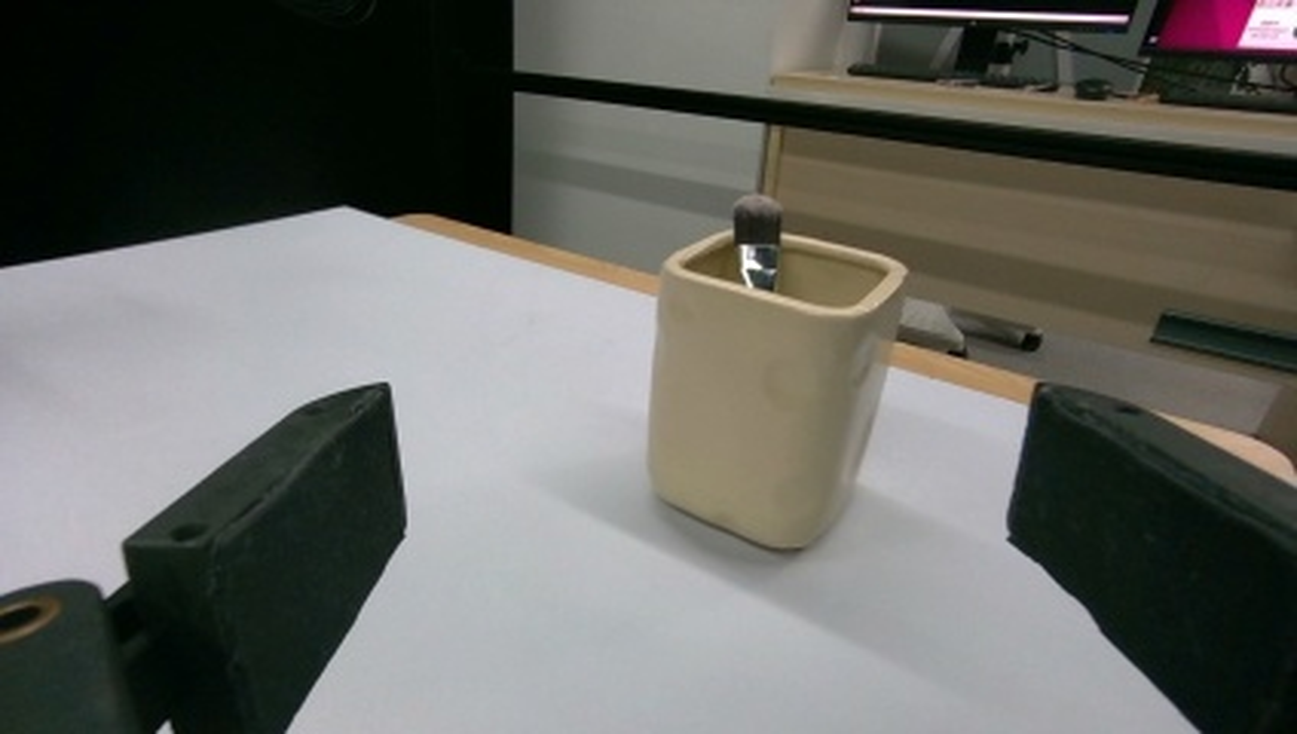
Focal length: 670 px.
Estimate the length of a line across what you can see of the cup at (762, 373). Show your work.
Physical size ≈ 12.7 cm
Endpoints: (728, 528), (793, 236)
Apparent size = √((793 - 728)² + (528 - 236)²) = 299 px
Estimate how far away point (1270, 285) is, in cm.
109.3
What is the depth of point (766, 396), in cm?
23.2
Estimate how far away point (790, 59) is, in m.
1.45
